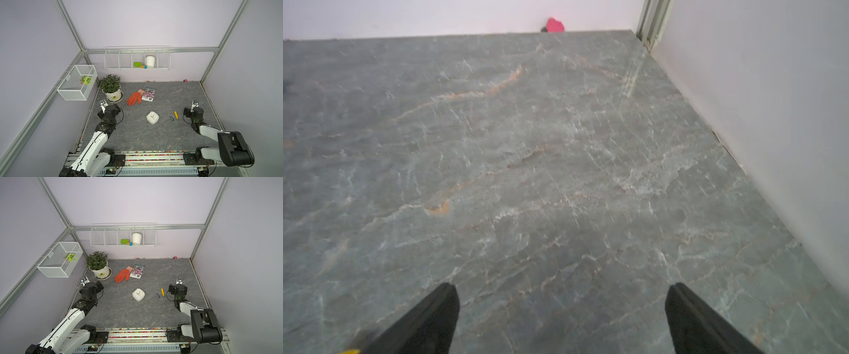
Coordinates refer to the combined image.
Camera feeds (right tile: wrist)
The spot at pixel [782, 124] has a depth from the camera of 9.2 inches.
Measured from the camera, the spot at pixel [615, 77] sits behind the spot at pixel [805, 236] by 4.5 inches.
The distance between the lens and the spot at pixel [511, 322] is 6.1 inches.
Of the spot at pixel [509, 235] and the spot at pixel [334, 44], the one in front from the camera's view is the spot at pixel [509, 235].
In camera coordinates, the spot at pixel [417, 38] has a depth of 13.8 inches.
